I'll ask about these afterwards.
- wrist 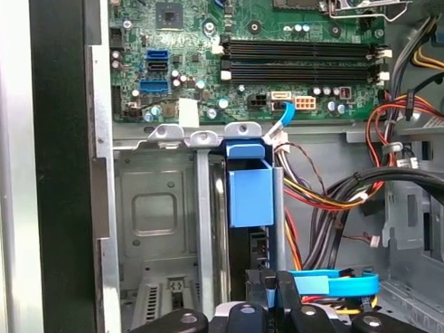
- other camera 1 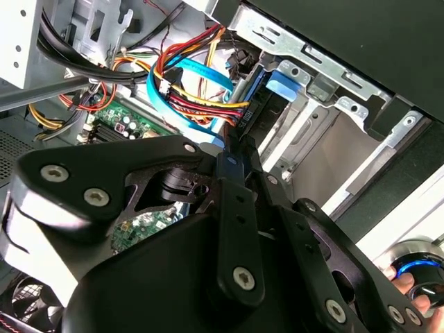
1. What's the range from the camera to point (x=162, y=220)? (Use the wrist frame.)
12.6 inches
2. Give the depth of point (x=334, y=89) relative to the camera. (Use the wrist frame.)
12.3 inches
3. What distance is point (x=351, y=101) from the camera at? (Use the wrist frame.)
12.8 inches
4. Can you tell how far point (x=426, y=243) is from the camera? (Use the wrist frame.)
12.4 inches
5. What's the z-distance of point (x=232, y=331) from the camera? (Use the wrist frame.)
3.9 inches
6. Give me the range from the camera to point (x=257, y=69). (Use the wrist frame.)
12.0 inches
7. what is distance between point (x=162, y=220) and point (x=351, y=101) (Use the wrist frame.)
8.0 inches
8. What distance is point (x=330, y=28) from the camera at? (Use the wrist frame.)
12.5 inches
